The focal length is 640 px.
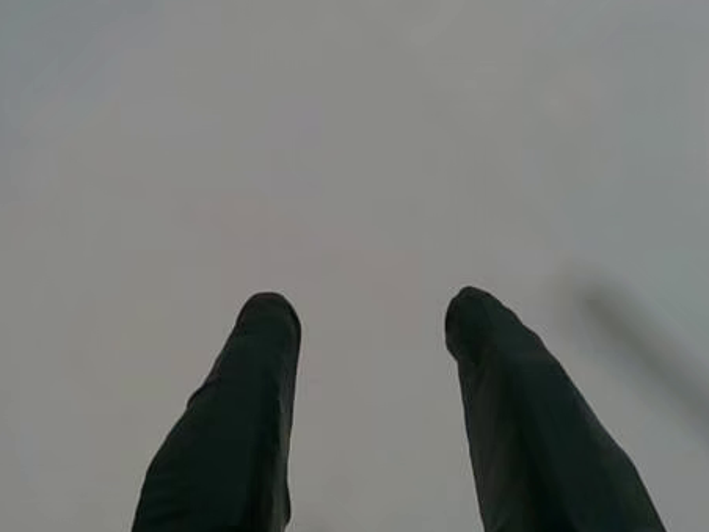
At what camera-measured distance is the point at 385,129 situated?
0.44m

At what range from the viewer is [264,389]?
76mm

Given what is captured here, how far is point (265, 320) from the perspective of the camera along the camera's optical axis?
0.302 ft

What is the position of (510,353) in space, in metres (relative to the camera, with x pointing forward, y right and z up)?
(0.083, 0.020, -0.011)

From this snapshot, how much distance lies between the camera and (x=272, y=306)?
9.9cm

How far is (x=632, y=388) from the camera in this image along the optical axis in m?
0.29

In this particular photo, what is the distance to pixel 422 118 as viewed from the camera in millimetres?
445

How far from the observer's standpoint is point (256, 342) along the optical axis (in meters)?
0.08

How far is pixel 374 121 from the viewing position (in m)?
0.45

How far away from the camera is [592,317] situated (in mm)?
320
